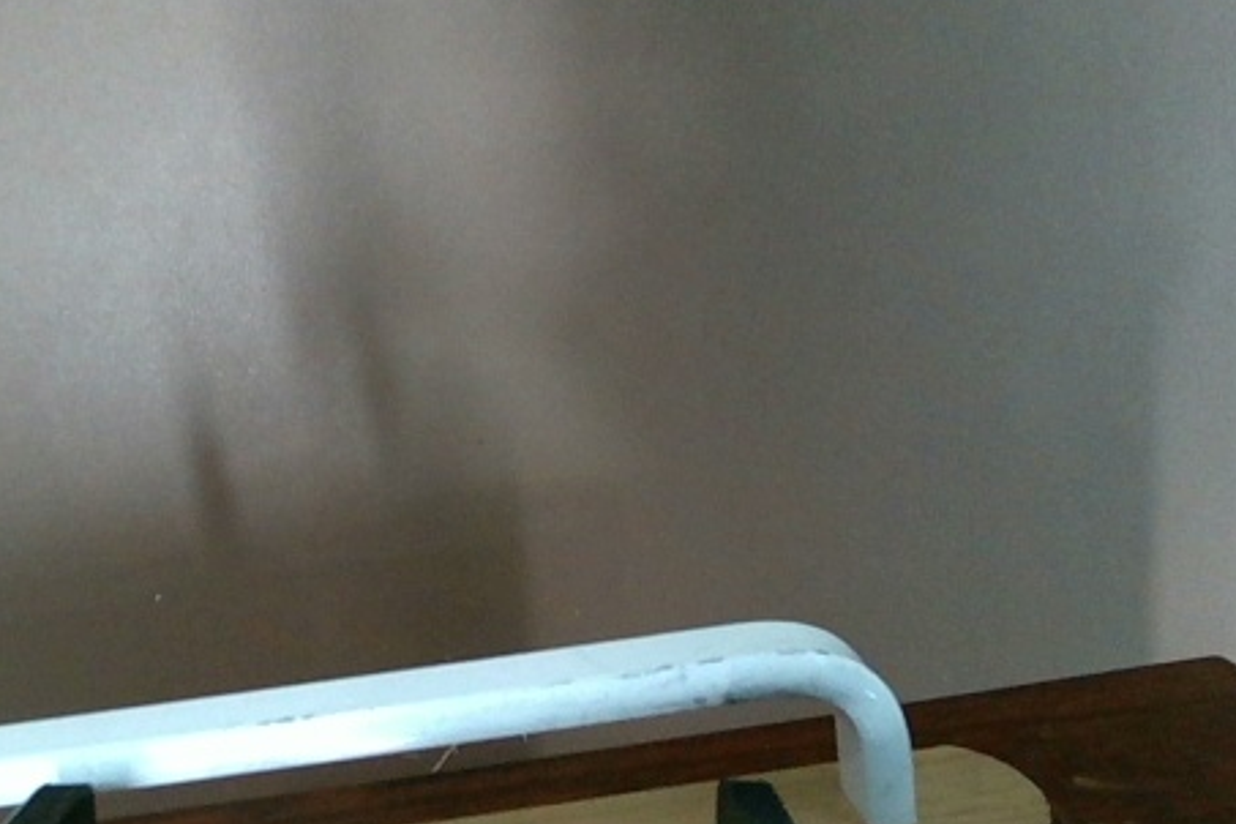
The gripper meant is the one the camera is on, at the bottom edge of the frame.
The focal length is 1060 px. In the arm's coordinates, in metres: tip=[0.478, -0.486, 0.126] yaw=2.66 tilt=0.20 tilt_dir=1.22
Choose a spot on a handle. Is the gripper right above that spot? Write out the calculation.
Handle: pixel (361, 710)
Going straight down, the gripper lands at: (423, 502)
Gap right in the picture ≈ -0.006 m
Gap up in the picture ≈ 0.022 m, ignoring height (the point only appears below the landing spot because of the viewpoint)
Picture right, in the arm's axes = (cos(yaw), sin(yaw)) = (cos(2.66), sin(2.66)) = (-0.886, 0.463)
Picture up, in the arm's axes = (-sin(yaw), cos(yaw)) = (-0.463, -0.886)
Move = gap right × picture right + gap up × picture up = -0.006 × (-0.886, 0.463) + 0.022 × (-0.463, -0.886) = (-0.005, -0.022) m
Goal = tip + move = (0.478, -0.486) + (-0.005, -0.022) = (0.473, -0.508) m
Distance to move = √((-0.005)² + (-0.022)²) = 0.023 m
Lined up (within 0.02 m)? 0.023 ≥ 0.02, so no
